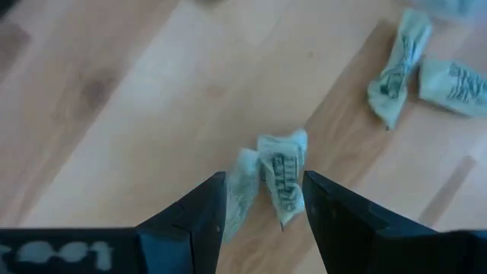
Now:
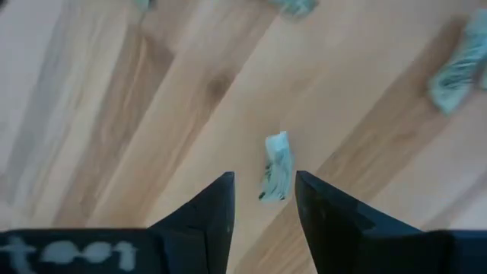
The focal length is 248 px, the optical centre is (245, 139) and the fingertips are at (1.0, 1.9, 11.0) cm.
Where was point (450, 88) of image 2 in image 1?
[388, 98]
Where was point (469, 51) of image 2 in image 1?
[404, 55]
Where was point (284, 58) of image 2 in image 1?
[193, 54]
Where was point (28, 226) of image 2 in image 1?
out of view
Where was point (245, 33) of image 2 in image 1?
[137, 19]
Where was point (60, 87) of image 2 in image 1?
out of view
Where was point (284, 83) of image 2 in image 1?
[194, 87]
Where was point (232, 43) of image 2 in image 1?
[120, 29]
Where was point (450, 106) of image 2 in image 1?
[392, 117]
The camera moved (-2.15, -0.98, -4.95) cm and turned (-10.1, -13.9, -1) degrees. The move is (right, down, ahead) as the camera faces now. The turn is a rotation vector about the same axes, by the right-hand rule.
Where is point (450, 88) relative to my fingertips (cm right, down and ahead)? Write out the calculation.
Match in image 1: (388, 98)
Lens distortion: small
Without the rotation = (388, 98) rotated by (10.1, 13.9, 1) degrees = (496, 41)
Parallax in y = 41 - 88 = -47 px
Pixels from centre = 41 - 139 = -98 px
Depth = (focal length * move down - pixels from centre * move ahead) / parallax = (248 * (-0.98) - (-98) * (-4.95)) / (-47) = (-243.04 - 485.1) / (-47) = -728.14 / (-47) = 15.5 cm
Right of the camera: about 13.0 cm
Down from the camera: about -3.2 cm
Offset = (right, down, depth) - fingertips = (13.0, -3.2, 15.5) - (1.0, 1.9, 11.0) = (12.0, -5.1, 4.5) cm
Between the fingers? no
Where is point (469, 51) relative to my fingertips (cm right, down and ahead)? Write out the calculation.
Match in image 1: (404, 55)
Lens distortion: small
Without the rotation = (404, 55) rotated by (10.1, 13.9, 1) degrees = (532, -21)
Parallax in y = -21 - 51 = -72 px
Pixels from centre = -21 - 139 = -160 px
Depth = (focal length * move down - pixels from centre * move ahead) / parallax = (248 * (-0.98) - (-160) * (-4.95)) / (-72) = (-243.04 - 792) / (-72) = -1035.04 / (-72) = 14.4 cm
Right of the camera: about 13.3 cm
Down from the camera: about -5.2 cm
Offset = (right, down, depth) - fingertips = (13.3, -5.2, 14.4) - (1.0, 1.9, 11.0) = (12.3, -7.1, 3.4) cm
Between the fingers? no
